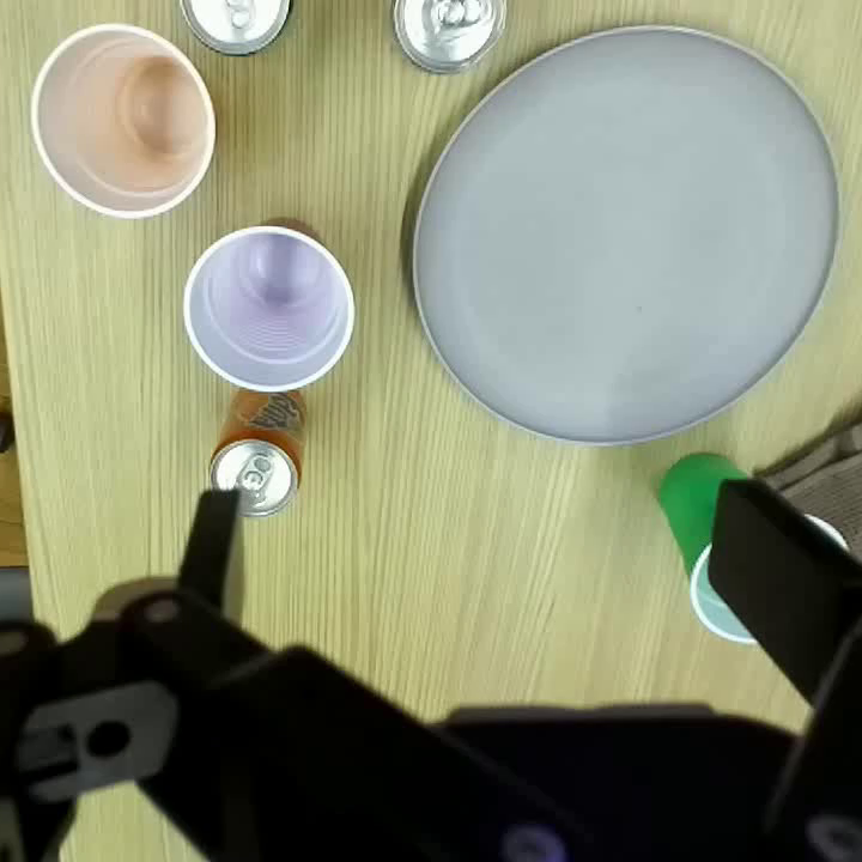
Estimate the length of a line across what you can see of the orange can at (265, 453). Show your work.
Physical span ≈ 5.3 cm
Edges: (215, 449), (301, 456)
Span in the image = √((301 - 215)² + (456 - 449)²) = 86 px
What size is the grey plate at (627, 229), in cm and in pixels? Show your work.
Physical span ≈ 26.0 cm
Edges: (488, 96), (764, 372)
Span in the image = √((764 - 488)² + (372 - 96)²) = 390 px
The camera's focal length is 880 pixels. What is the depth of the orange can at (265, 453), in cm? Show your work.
Distance from the camera = focal length · physical span / span in the image = 880 · 5.3 / 86 = 54.2 cm
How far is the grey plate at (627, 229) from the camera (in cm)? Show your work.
Distance from the camera = focal length · physical span / span in the image = 880 · 26.0 / 390 = 58.7 cm
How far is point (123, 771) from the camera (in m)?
0.12
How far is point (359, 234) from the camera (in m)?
0.57
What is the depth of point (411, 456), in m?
0.63
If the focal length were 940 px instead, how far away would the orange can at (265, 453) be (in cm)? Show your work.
Distance from the camera = focal length · physical span / span in the image = 940 · 5.3 / 86 = 57.9 cm
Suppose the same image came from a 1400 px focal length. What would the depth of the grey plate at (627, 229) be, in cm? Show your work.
Distance from the camera = focal length · physical span / span in the image = 1400 · 26.0 / 390 = 93.3 cm
